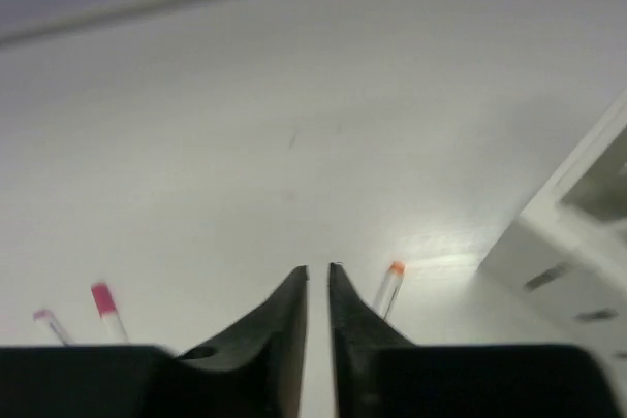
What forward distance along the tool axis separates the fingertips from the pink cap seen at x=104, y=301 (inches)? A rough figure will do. 4in
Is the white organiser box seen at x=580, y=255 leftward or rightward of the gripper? right
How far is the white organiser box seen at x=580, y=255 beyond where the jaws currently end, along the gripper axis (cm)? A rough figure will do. 2cm
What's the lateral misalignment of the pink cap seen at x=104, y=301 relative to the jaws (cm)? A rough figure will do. left: 19cm
